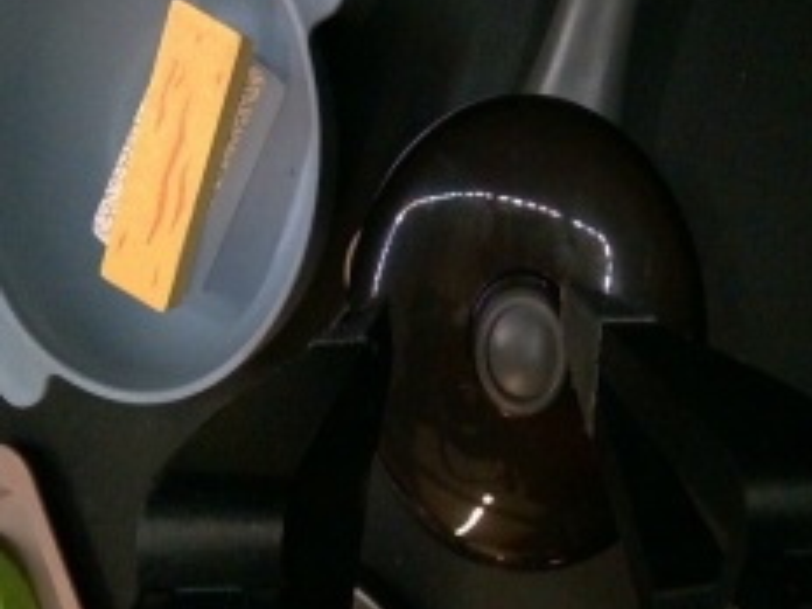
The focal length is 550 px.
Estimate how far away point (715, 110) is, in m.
0.194
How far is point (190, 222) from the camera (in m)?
0.182
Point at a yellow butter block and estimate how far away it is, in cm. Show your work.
Pixel: (201, 68)
Edges: (135, 145), (219, 169)
Apparent size = √((219 − 135)² + (169 − 145)²) = 87 px
True size ≈ 2.7 cm
Distance from the camera = focal length × true size ÷ apparent size = 550 × 2.7 ÷ 87 = 17.1 cm
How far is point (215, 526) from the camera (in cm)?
7.4
